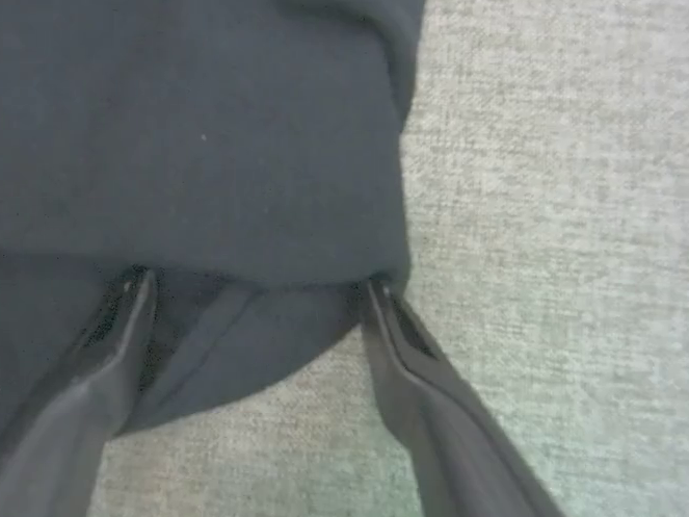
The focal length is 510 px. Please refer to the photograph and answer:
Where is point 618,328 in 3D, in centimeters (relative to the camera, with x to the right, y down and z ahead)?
(5.1, 1.3, 10.9)

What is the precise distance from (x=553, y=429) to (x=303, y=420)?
4.6cm

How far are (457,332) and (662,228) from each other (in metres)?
0.044

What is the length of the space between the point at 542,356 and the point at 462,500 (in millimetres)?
46

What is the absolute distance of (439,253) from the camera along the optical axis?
0.108 meters

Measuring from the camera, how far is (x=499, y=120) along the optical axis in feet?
0.367

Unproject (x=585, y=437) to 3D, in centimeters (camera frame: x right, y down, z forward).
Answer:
(4.4, 3.3, 10.7)

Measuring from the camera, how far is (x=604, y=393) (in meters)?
0.108

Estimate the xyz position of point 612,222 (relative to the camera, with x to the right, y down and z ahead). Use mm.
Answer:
(51, -7, 111)

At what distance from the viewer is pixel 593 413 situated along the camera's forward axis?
0.352 ft

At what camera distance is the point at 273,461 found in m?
0.101

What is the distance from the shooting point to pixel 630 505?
0.106 m

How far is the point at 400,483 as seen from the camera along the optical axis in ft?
0.331

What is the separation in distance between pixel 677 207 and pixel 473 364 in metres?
0.049

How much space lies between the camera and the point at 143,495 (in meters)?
0.099

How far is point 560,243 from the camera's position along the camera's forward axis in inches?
4.35

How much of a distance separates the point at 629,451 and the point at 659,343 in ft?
0.068
